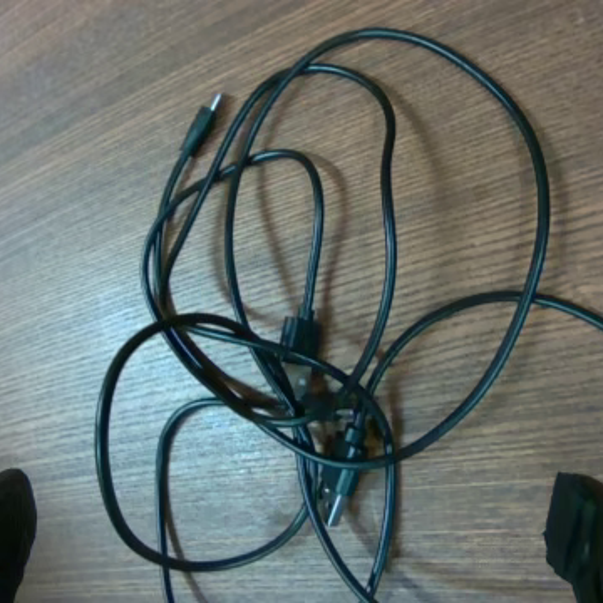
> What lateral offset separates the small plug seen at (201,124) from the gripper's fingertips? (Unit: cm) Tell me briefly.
For the small plug seen at (201,124): 4 centimetres left.
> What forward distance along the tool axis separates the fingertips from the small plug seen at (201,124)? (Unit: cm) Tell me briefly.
17 centimetres forward.
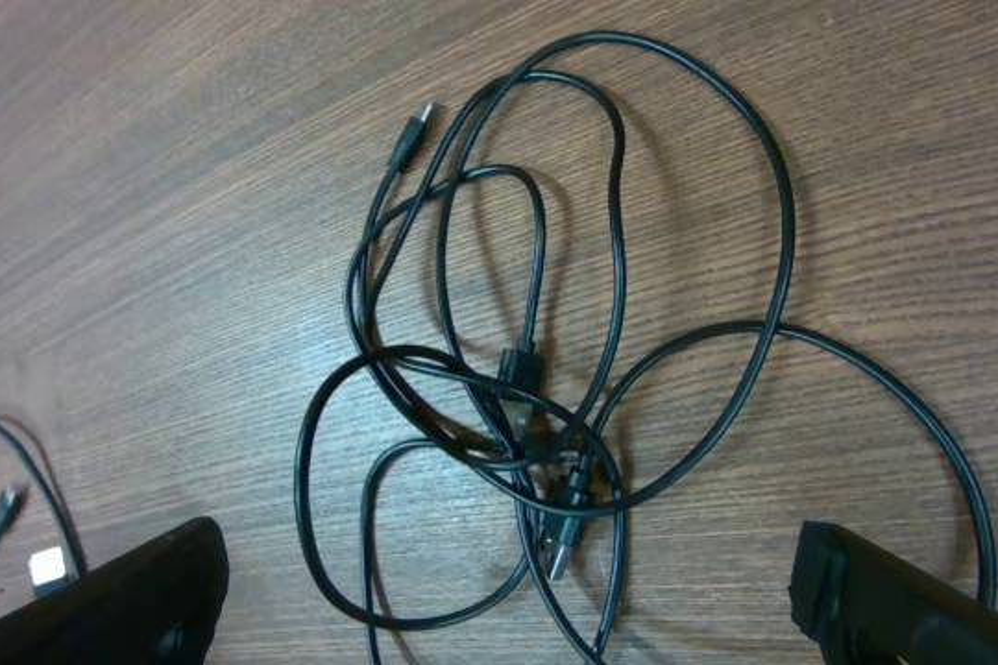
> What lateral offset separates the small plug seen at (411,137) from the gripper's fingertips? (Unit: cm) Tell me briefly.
For the small plug seen at (411,137): 4 centimetres left.
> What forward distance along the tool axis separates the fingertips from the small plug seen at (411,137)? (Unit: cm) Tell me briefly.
17 centimetres forward.
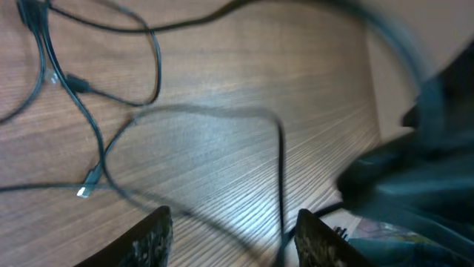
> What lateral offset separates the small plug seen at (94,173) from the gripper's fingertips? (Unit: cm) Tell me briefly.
For the small plug seen at (94,173): 13 centimetres left.
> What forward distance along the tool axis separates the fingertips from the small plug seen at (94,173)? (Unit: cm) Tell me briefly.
10 centimetres forward.
